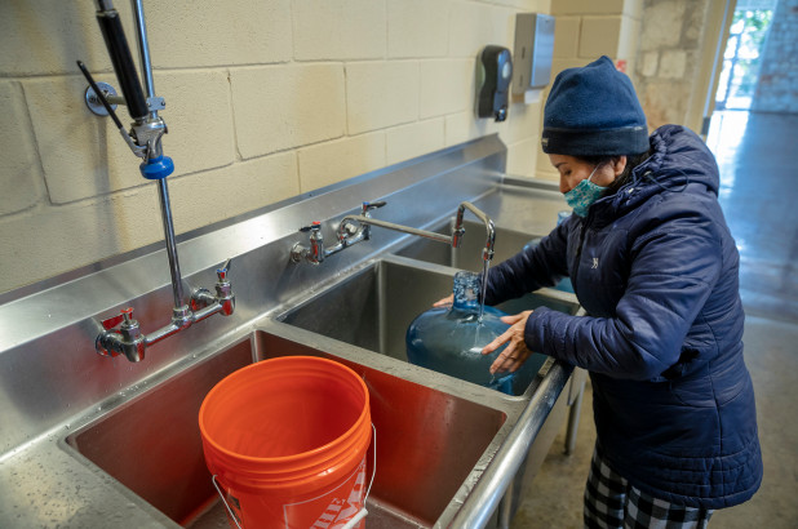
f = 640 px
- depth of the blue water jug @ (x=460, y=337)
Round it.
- It's roughly 1.6 m from the lens.
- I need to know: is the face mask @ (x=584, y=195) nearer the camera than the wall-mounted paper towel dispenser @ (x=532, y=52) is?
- yes
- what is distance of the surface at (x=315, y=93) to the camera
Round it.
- I'd say 1.8 m.
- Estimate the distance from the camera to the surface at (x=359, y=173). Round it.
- Roughly 2.0 m from the viewpoint.
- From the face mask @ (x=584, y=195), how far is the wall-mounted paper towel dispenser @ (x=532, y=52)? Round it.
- It comes to 1.6 m.
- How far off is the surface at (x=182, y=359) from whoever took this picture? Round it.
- Close to 1.5 m.
